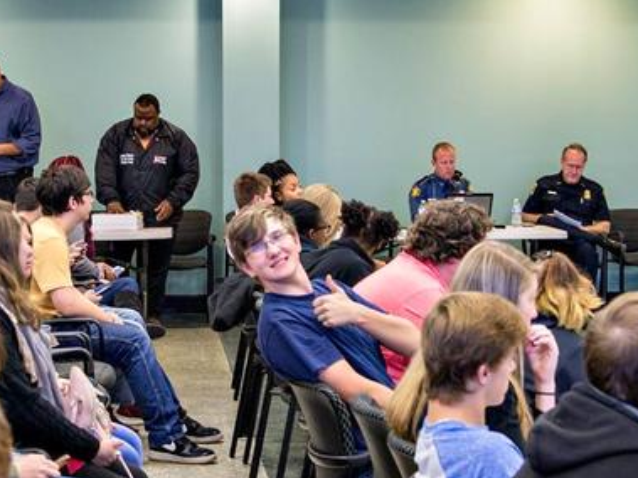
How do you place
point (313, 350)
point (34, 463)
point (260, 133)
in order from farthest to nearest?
point (260, 133) > point (313, 350) > point (34, 463)

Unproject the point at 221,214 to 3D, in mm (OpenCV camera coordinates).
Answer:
(-767, -190, 12003)

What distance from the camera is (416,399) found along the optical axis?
132 inches

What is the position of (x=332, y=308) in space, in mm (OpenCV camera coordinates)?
(40, 210, 4595)

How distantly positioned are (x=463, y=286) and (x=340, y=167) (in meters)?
8.30

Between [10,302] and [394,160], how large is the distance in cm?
831

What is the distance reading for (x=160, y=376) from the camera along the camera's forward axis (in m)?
6.60

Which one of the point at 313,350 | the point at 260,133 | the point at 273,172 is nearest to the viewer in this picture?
the point at 313,350

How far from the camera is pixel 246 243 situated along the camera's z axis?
481 centimetres

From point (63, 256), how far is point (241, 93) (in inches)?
211

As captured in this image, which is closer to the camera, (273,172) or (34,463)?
(34,463)

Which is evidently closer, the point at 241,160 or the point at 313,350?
the point at 313,350

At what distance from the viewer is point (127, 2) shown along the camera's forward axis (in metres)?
11.9

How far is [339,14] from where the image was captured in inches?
479

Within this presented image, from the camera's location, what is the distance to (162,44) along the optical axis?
1196 cm

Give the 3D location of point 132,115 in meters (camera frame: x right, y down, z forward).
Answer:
(-1.45, -0.95, 11.85)

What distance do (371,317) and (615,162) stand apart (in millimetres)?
8247

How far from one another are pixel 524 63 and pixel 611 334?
32.3 feet

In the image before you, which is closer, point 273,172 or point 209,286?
point 273,172

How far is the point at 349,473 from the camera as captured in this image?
4179mm

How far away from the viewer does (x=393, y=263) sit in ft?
16.6

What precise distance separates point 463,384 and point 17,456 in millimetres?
1140

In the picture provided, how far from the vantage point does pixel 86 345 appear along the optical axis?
618 centimetres
